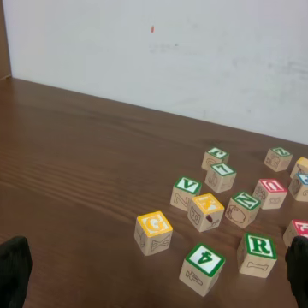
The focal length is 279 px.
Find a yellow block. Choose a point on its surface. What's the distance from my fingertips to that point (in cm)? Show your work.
Where the fingertips would meet: pixel (154, 252), depth ≈ 9.5 cm
Yellow block: pixel (153, 232), depth ≈ 28.1 cm
Ahead = object depth − fingertip depth = 28.1 − 9.5 = 18.6 cm
Right of the fingertips ≈ -0.2 cm
Down from the fingertips ≈ 4.6 cm
Straight-line distance = √(ahead² + right² + down²) = √(18.6² + (-0.2)² + 4.6²) = 19.2 cm
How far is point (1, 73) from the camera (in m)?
0.67
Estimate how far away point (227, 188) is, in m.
0.41
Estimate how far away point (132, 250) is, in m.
0.30
